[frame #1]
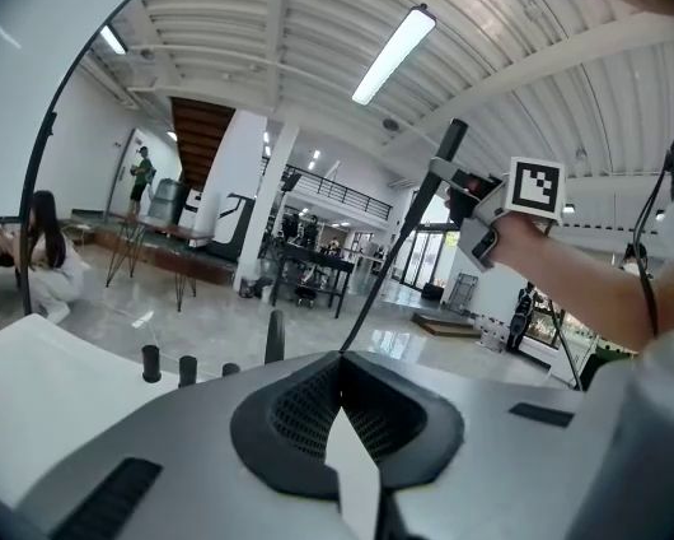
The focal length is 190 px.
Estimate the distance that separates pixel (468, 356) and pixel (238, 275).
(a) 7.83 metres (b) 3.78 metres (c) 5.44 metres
(b)

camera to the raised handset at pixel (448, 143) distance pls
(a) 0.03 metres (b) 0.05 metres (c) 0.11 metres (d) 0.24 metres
(d)

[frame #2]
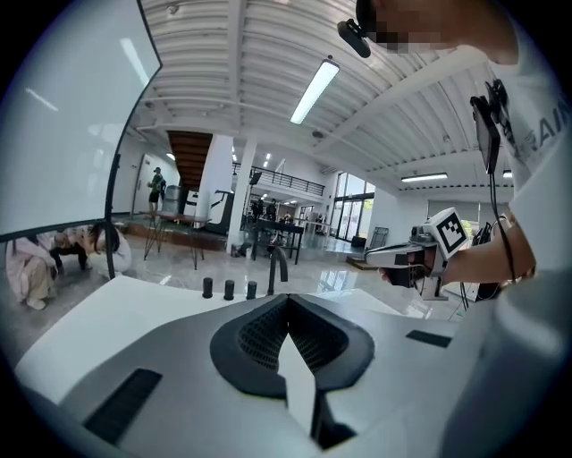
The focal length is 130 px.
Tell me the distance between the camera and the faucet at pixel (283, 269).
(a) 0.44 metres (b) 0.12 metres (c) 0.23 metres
(a)

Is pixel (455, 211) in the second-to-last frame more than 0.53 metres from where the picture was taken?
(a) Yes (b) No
(b)

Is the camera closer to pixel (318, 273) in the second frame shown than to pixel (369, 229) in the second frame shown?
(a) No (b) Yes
(b)

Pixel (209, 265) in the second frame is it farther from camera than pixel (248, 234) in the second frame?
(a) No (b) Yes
(a)

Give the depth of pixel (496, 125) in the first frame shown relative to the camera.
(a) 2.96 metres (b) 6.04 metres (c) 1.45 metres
(c)

